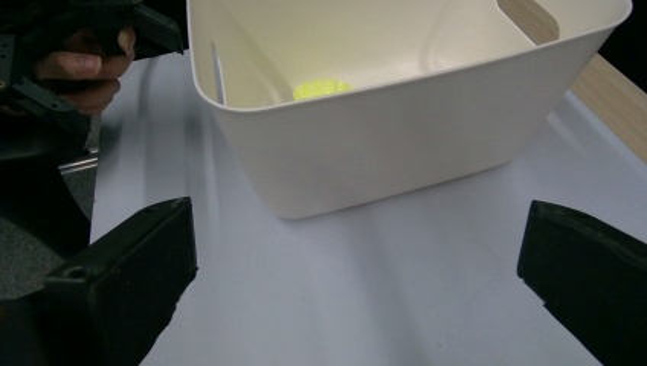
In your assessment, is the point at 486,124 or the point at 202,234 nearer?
the point at 486,124

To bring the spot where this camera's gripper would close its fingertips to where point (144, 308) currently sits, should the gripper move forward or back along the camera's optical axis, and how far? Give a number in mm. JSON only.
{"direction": "back", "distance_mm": 47}

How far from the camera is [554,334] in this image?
0.767ft

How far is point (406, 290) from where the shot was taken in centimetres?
25.7

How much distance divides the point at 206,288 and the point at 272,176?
0.386 feet

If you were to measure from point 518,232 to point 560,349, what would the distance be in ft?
0.290

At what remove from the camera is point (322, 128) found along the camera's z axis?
18.7 centimetres

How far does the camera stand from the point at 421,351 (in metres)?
0.234

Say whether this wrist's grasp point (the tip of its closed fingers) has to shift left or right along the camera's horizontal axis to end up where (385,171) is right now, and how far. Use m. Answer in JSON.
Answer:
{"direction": "right", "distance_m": 0.038}

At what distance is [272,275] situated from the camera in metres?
0.271

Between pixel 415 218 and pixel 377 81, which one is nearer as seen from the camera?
pixel 415 218

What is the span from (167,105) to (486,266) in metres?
0.365

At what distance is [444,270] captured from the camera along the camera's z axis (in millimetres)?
263

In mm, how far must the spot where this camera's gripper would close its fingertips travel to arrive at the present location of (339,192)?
148

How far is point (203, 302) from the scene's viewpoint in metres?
0.263

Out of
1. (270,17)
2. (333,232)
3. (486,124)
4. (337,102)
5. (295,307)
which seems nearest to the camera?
(337,102)

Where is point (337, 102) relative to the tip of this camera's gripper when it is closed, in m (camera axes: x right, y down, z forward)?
(-0.001, -0.048, 0.059)

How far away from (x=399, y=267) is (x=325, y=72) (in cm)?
22.5

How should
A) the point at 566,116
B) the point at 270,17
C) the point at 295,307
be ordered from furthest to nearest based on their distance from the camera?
the point at 566,116, the point at 270,17, the point at 295,307

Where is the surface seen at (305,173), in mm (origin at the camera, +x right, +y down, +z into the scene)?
(-12, -7, 225)

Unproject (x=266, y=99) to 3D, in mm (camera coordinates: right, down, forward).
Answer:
(-61, -89, 358)

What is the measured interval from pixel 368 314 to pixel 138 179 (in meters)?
0.255

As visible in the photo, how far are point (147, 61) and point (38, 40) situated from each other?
0.659ft

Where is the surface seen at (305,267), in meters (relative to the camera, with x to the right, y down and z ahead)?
(-0.014, 0.070, 0.272)

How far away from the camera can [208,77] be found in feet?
0.673

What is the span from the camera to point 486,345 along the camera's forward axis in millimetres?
233

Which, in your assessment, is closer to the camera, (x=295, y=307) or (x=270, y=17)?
(x=295, y=307)
